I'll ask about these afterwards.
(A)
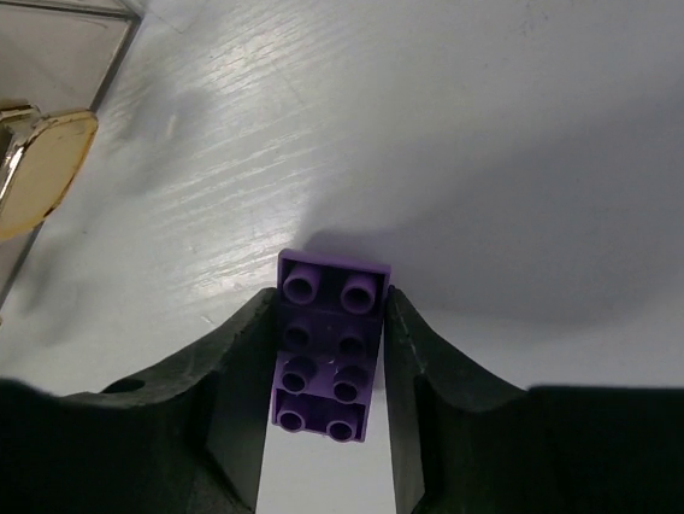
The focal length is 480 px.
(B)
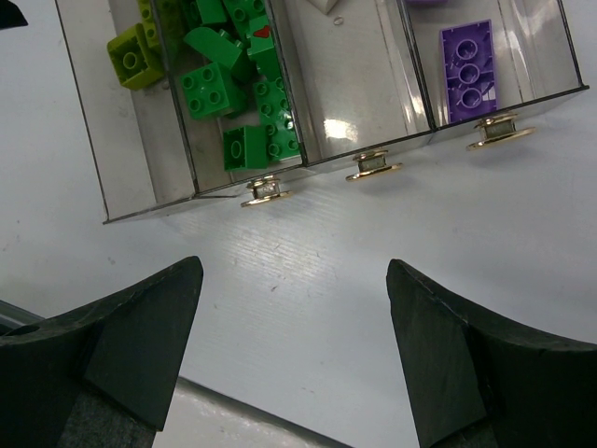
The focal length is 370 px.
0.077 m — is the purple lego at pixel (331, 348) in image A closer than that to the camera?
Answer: No
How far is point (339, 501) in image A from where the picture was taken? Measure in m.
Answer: ~0.196 m
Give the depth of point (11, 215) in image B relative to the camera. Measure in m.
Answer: ~0.375 m
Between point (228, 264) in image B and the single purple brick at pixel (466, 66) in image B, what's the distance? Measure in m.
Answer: ~0.237 m
